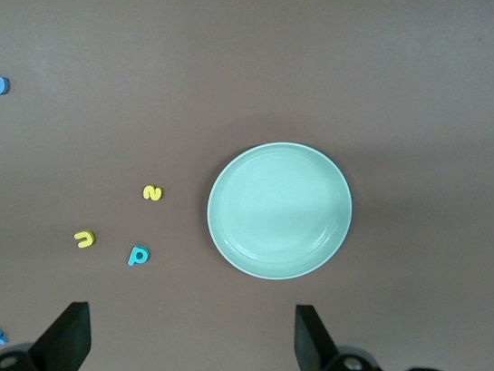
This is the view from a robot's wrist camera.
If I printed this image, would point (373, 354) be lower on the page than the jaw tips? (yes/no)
yes
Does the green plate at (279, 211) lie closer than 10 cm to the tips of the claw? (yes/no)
no
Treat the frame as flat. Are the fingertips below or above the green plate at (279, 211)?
below
